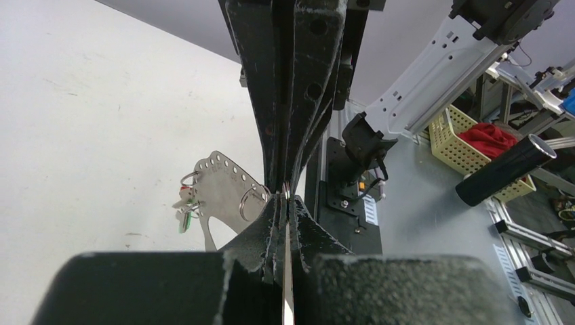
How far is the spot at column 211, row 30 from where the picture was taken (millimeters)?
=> I'd say 704 mm.
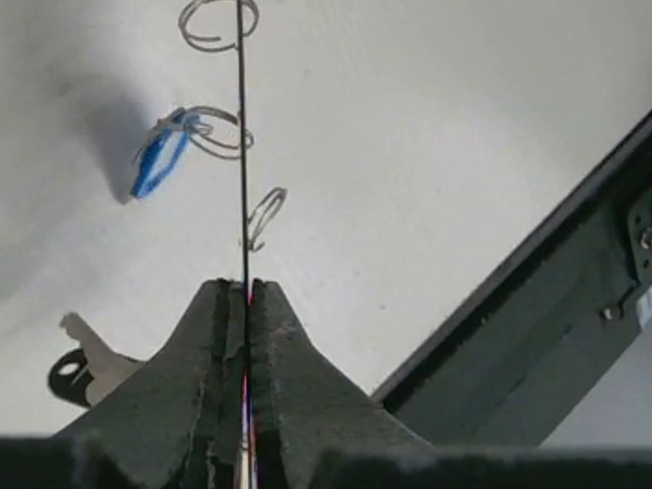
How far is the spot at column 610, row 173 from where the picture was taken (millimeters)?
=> I'd say 508 mm.
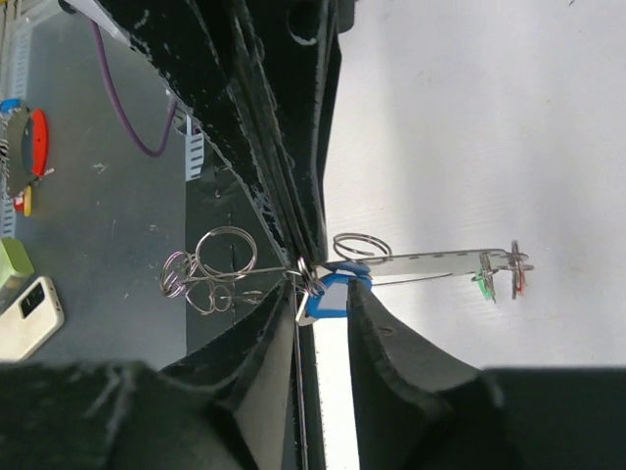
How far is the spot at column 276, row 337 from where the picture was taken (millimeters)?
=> I'd say 101 mm.
